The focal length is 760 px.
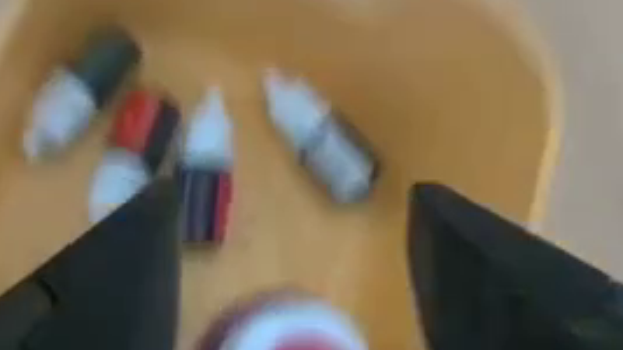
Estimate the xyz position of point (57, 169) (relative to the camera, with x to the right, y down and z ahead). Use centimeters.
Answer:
(-8.0, -0.2, 23.0)

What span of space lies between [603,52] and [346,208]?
132 mm

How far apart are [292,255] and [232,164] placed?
0.115ft

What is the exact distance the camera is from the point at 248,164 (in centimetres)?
25.1

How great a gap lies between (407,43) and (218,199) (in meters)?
0.073

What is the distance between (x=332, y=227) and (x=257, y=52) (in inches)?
2.46

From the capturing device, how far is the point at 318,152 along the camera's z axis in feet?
0.812

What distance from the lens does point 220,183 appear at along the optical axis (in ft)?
0.765

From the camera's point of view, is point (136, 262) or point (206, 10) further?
point (206, 10)

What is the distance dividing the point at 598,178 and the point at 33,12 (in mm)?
209

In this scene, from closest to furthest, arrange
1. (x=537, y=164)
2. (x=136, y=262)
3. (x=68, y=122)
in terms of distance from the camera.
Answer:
(x=136, y=262)
(x=537, y=164)
(x=68, y=122)

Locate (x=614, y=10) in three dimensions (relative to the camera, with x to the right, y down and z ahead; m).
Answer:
(0.123, -0.068, 0.320)

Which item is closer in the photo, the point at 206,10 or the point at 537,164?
the point at 537,164

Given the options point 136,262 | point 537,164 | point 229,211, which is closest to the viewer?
point 136,262

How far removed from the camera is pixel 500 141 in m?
0.207

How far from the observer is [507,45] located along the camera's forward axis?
205 millimetres

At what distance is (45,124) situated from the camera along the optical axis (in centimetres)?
22.0

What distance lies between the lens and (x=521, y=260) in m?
0.084

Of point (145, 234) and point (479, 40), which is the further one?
point (479, 40)

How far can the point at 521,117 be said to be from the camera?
20.1cm

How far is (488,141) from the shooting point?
0.212 meters

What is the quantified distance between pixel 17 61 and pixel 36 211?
0.048m

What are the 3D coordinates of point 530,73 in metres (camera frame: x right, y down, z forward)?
(0.055, -0.026, 0.200)
